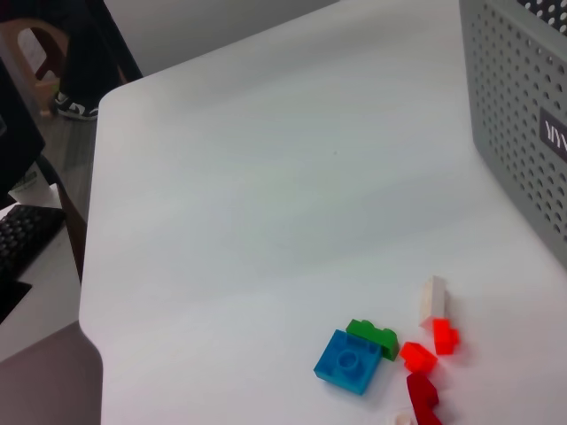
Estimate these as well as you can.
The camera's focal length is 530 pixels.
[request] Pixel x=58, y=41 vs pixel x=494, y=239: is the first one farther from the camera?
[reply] Yep.
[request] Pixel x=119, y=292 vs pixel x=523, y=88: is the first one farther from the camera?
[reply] Yep.
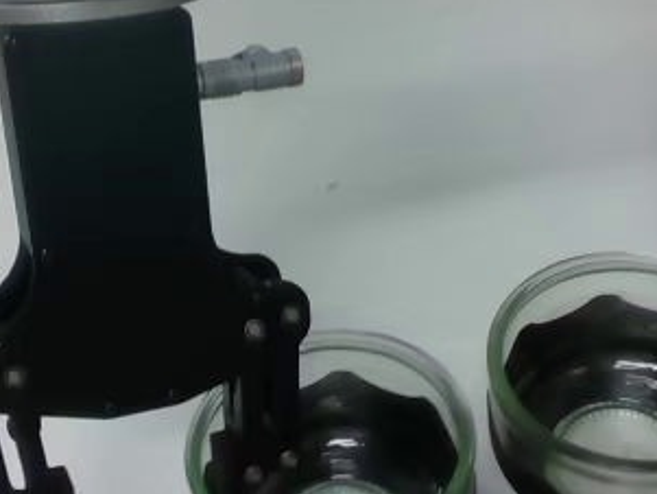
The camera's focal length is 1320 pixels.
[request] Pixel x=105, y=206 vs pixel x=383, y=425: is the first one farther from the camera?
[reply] Nope.
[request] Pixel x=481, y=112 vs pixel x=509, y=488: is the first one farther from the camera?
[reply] Yep.
